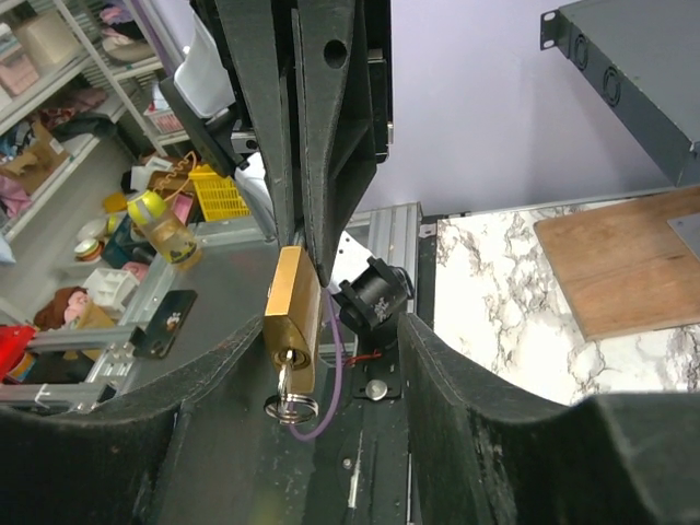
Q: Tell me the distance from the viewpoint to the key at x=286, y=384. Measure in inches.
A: 4.8 inches
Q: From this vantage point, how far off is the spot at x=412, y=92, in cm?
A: 65.4 centimetres
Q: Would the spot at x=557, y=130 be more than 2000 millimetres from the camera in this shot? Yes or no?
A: no
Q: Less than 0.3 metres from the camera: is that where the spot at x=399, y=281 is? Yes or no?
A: no
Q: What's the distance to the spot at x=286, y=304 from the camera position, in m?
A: 0.116 metres
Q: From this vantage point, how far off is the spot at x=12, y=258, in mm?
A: 1628 millimetres
